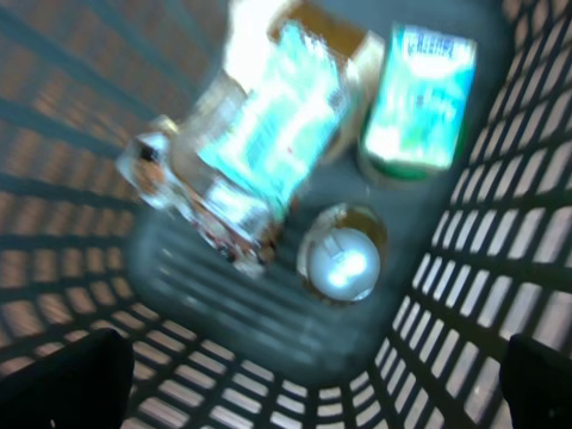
- distance, fingertips to the teal carton at column 410, row 141: 15.6 centimeters.
- the basket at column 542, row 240 approach depth from the gripper tips: 7.8 centimeters.
- the basket offset from gripper (L/R): Right by 10.3 centimeters.
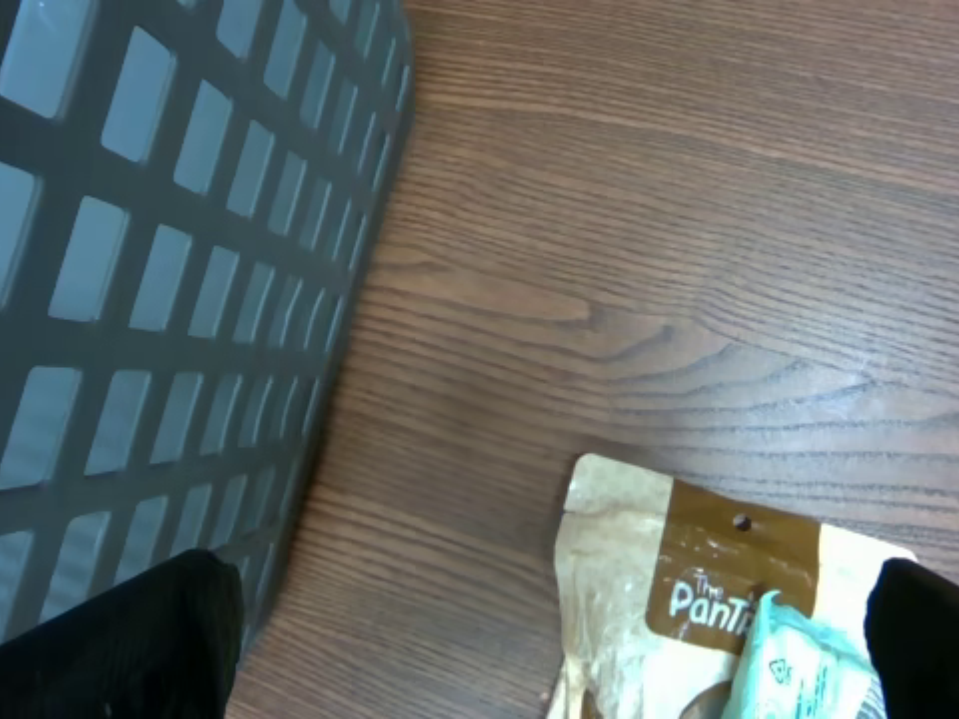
- distance, fingertips to the brown snack bag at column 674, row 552: 18.9 centimeters.
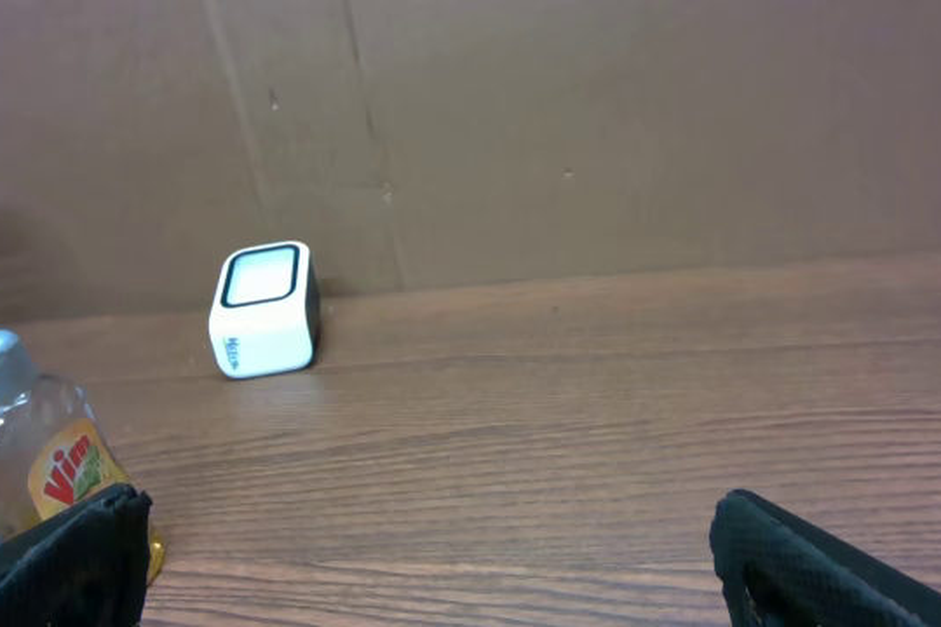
- distance, fingertips to the bottle at column 40, row 464: 26.3 centimeters.
